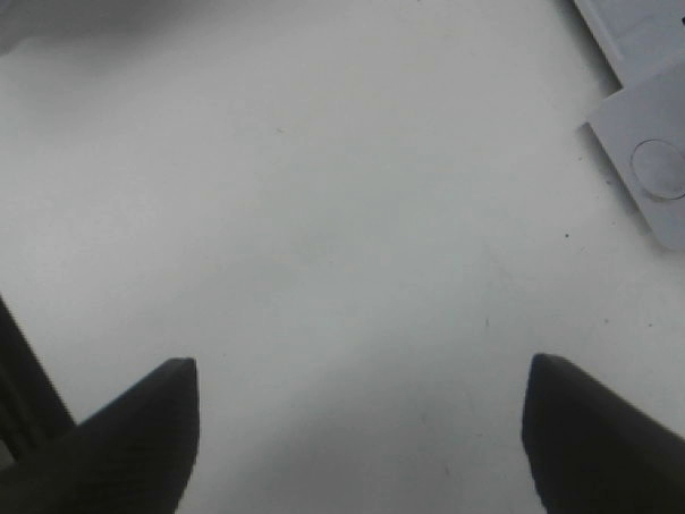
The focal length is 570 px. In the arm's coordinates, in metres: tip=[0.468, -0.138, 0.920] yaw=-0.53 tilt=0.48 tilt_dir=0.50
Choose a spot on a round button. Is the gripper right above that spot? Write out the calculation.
Round button: at (664, 173)
Going straight down, the gripper lands at: (263, 326)
Offset right in the picture ≈ 0.204 m
Offset up in the picture ≈ 0.083 m
Picture right, in the arm's axes = (cos(yaw), sin(yaw)) = (cos(-0.53), sin(-0.53)) = (0.863, -0.506)
Picture up, in the arm's axes = (-sin(yaw), cos(yaw)) = (0.506, 0.863)
Move = offset right × picture right + offset up × picture up = 0.204 × (0.863, -0.506) + 0.083 × (0.506, 0.863) = (0.218, -0.032) m
New position = tip + move = (0.468, -0.138) + (0.218, -0.032) = (0.686, -0.170) m
Length of the move = √(0.218² + (-0.032)²) = 0.220 m
Lined up (within 0.02 m)? 0.220 ≥ 0.02, so no
